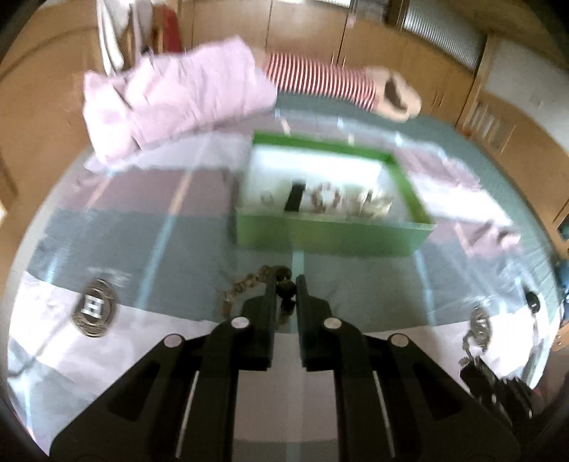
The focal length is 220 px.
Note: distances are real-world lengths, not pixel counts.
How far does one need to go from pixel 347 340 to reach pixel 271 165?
370 mm

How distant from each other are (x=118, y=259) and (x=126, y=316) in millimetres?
87

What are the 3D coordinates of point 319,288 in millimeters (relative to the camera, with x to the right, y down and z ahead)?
(43, 79, 260)

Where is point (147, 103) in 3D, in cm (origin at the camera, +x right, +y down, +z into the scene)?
(-33.0, -29.4, 39.0)

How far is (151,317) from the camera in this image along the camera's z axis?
0.202m

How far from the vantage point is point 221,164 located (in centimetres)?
39.9

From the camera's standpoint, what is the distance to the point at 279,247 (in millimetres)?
281

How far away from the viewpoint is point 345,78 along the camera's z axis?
78.2cm

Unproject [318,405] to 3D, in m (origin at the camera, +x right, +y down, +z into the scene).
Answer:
(0.035, 0.186, 0.166)

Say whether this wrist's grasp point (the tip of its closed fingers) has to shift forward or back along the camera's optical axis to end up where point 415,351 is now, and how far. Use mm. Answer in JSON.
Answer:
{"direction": "back", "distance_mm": 73}

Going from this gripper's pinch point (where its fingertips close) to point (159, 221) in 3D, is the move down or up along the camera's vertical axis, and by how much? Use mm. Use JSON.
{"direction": "up", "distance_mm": 41}

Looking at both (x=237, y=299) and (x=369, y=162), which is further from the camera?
(x=369, y=162)

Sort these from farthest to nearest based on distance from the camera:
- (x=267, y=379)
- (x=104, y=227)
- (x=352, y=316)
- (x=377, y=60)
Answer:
(x=377, y=60) → (x=104, y=227) → (x=352, y=316) → (x=267, y=379)

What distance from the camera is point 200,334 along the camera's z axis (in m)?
0.201

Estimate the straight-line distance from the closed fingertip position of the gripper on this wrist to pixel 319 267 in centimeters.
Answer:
15.8

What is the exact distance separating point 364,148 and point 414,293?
276 mm

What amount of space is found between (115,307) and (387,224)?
35.4 centimetres

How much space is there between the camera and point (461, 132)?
106.2 centimetres

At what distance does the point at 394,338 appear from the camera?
0.217 feet

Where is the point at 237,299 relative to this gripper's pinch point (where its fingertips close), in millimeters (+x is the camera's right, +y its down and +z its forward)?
(-54, 50, 105)

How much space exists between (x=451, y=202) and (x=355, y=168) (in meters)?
0.292

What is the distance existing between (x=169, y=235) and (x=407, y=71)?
1.421 metres

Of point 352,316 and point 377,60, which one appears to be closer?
point 352,316

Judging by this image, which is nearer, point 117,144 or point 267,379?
point 267,379

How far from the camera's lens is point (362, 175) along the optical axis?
0.418 m

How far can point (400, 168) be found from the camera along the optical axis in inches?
13.93

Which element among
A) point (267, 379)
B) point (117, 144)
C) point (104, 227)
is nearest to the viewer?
point (267, 379)
